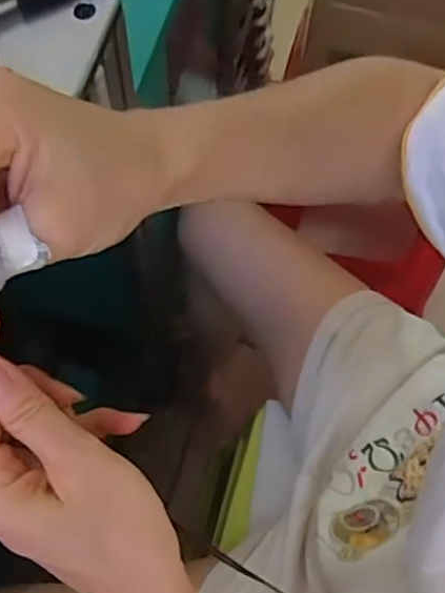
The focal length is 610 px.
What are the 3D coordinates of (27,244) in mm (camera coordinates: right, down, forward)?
(-70, -16, 228)

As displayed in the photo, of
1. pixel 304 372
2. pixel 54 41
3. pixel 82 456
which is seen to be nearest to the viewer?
pixel 82 456

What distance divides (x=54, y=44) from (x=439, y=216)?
287 mm

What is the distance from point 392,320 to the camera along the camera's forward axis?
63.0cm

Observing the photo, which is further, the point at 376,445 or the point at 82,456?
the point at 376,445

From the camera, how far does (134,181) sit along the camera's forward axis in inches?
10.20

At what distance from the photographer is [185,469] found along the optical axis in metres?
1.143

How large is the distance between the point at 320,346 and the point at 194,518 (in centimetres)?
61.4

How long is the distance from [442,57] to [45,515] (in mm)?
627

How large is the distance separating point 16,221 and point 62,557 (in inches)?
5.05

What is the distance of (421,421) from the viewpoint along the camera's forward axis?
0.532m

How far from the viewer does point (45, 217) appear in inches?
9.11

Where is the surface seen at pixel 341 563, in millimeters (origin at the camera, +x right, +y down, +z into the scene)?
(86, 190, 410)

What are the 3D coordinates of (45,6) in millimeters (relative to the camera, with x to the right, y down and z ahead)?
(-124, -191, 481)

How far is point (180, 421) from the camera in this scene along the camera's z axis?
1.161 m

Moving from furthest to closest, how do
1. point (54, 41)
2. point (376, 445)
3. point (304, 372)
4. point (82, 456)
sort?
point (304, 372) > point (376, 445) > point (54, 41) > point (82, 456)

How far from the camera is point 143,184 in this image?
0.263 m

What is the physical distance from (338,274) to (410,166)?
1.000 feet

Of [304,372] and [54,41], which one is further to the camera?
[304,372]

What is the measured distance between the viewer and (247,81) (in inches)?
45.10

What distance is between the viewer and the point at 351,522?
452 millimetres

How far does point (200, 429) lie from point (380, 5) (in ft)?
2.464

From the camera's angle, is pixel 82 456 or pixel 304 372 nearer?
pixel 82 456
